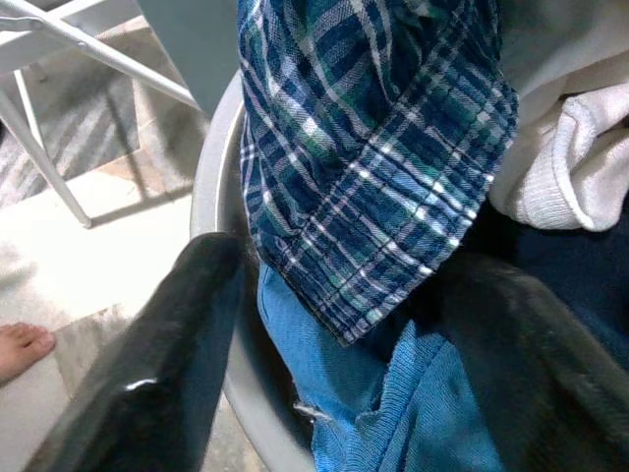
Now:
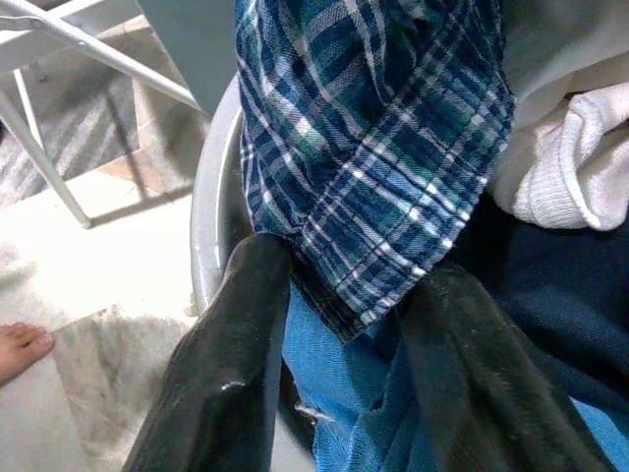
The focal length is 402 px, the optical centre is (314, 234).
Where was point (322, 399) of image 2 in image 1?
[321, 398]
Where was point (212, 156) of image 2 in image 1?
[211, 156]
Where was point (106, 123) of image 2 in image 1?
[107, 123]
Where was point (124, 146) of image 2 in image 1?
[124, 145]
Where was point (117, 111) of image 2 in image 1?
[117, 111]
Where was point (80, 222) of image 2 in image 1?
[80, 222]
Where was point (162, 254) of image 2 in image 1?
[163, 253]
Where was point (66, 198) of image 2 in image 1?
[66, 198]
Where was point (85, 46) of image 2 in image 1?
[84, 47]
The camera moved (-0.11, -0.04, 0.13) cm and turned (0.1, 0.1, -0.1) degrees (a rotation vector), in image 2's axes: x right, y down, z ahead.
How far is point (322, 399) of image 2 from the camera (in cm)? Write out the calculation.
Match in image 1: (321, 398)
Lens distortion: small
Corrected for the turn = (321, 398) rotated by (-0.1, -0.1, 0.1) degrees = (320, 399)
Parallax in x = 320 - 322 = -2 px, too small to triangulate
Estimated depth ≈ 11.5 cm
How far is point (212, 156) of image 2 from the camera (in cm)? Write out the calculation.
Match in image 1: (211, 156)
Lens distortion: small
Corrected for the turn = (211, 156) rotated by (-0.1, -0.1, 0.1) degrees = (210, 157)
Parallax in x = 210 - 212 = -2 px, too small to triangulate
Estimated depth ≈ 17.5 cm
